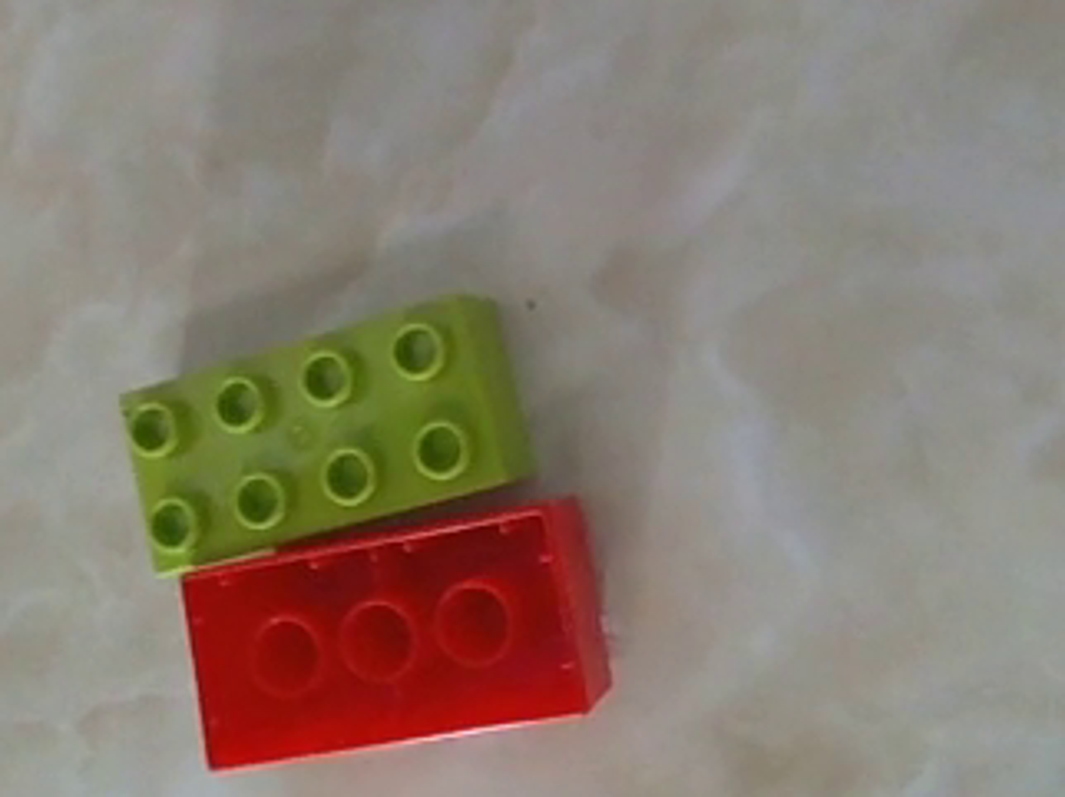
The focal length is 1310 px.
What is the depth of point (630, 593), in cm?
21.6
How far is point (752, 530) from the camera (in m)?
0.213
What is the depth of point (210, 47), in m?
0.248
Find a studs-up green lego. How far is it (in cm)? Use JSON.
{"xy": [388, 415], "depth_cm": 20.9}
